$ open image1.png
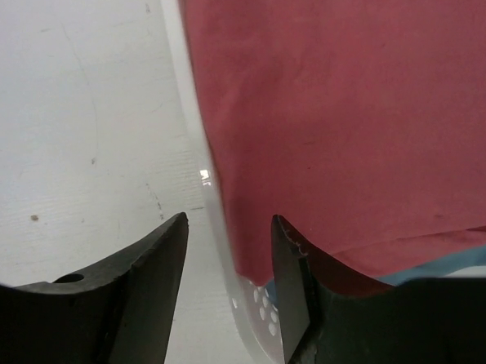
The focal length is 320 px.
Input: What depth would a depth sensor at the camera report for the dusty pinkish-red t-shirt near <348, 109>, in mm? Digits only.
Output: 194
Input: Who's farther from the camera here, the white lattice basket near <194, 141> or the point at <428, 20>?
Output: white lattice basket near <194, 141>
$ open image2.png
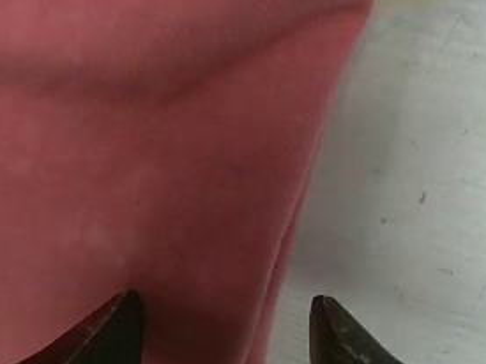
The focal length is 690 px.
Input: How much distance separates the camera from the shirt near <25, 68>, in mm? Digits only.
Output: 144
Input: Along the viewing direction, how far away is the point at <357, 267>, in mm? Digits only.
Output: 168
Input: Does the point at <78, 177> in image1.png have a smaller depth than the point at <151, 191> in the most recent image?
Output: No
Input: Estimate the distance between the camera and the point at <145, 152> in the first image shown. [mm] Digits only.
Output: 261
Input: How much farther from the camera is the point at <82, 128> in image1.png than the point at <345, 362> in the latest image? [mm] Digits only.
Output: 163
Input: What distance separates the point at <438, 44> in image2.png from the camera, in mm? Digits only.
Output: 143
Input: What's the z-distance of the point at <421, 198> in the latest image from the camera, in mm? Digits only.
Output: 157
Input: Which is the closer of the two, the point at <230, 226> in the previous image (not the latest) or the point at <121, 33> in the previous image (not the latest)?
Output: point at <230, 226> in the previous image (not the latest)
